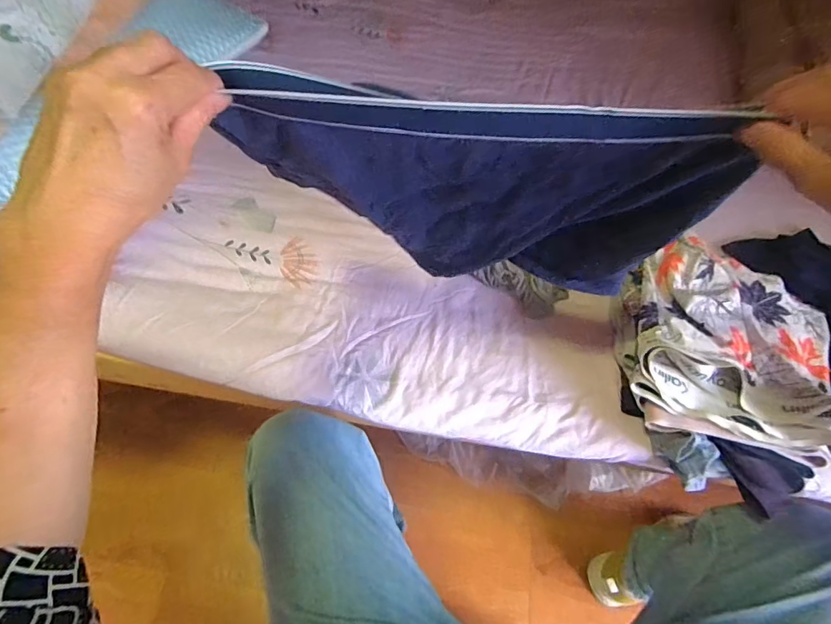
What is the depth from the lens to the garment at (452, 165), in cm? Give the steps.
Edge pixels: (214, 124), (749, 179)
Actual size across the view ≈ 44.7 cm
Apparent size = √((749 − 214)² + (179 − 124)²) = 538 px
Focal length ≈ 460 px
Depth = focal length × actual size ÷ apparent size = 460 × 44.7 ÷ 538 = 38.2 cm
